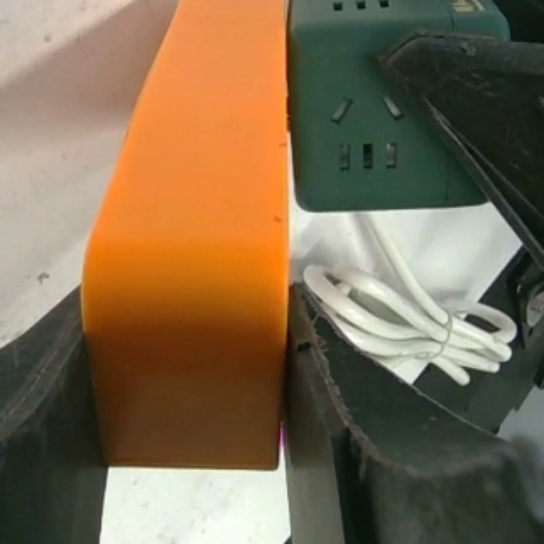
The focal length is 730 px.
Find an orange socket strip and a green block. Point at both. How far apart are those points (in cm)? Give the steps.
Orange socket strip: at (183, 274), depth ≈ 10.9 cm
Green block: at (372, 164), depth ≈ 20.1 cm
Difference in the image plane ≈ 5.2 cm
Depth difference = 20.1 - 10.9 = 9.2 cm
Straight-line distance = √(difference in the image plane² + depth difference²) = √(5.2² + 9.2²) = 10.6 cm
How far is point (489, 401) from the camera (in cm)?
50.2
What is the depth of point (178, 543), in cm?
31.8
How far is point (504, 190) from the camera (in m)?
0.189
